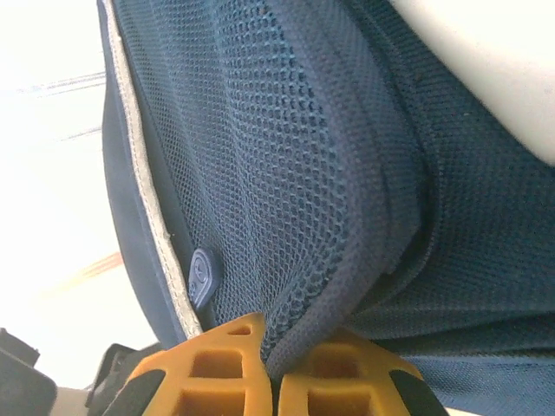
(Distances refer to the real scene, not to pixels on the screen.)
The straight-line distance between pixel 241,246 and pixel 205,317 is 1.6 inches.
The direct distance between pixel 488,147 and pixel 95,190 works out to 22.7 inches.
The camera sees pixel 95,190 at a depth of 21.2 inches.
The estimated depth of pixel 534,295 from the camera is 2.5 inches.
Pixel 241,246 sits 3.4 inches from the camera.
